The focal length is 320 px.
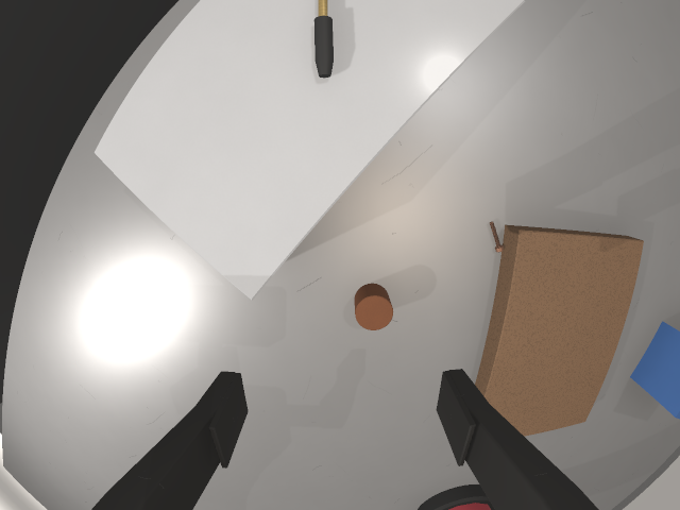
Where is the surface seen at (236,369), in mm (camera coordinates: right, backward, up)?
(-77, -221, -85)

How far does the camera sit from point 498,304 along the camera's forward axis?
19.5cm

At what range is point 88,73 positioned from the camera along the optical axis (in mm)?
251

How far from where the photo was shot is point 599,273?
176 mm

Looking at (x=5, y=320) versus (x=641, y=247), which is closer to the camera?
(x=641, y=247)

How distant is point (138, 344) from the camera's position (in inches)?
8.64

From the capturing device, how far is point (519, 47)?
0.528ft

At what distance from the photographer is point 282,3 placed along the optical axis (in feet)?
0.356

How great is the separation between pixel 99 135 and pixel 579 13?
377mm

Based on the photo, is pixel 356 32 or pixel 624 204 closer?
pixel 356 32

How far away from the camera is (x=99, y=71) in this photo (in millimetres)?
263

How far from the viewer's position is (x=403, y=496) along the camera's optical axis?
0.257 meters

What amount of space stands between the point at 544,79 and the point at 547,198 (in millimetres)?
84

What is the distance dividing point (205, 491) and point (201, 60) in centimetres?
38.7

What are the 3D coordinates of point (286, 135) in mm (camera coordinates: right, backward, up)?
(-22, -123, 49)

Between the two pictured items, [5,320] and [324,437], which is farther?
[5,320]

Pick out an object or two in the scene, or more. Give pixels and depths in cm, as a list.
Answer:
- box [270,117]: 12.2 cm
- plug [323,40]: 10.7 cm
- bolt [498,245]: 19.0 cm
- cylinder [373,307]: 18.2 cm

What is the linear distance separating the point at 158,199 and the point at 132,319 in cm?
13.9
